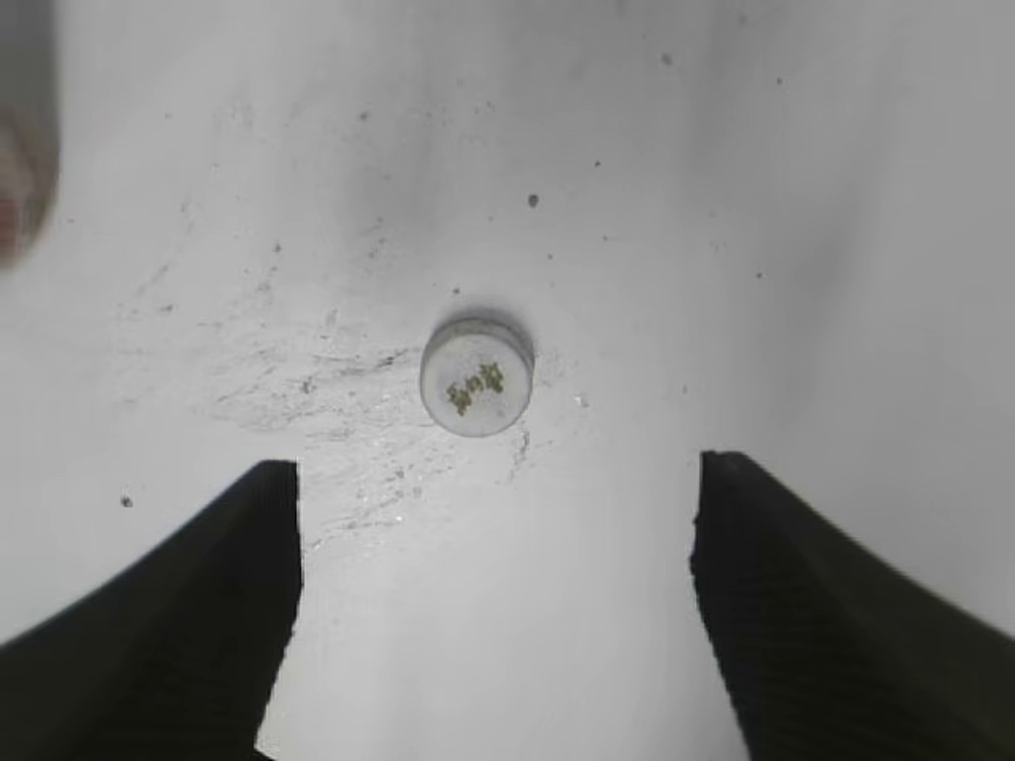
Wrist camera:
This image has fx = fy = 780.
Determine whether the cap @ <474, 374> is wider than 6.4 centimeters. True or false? false
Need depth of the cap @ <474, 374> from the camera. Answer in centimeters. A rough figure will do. 20 centimeters
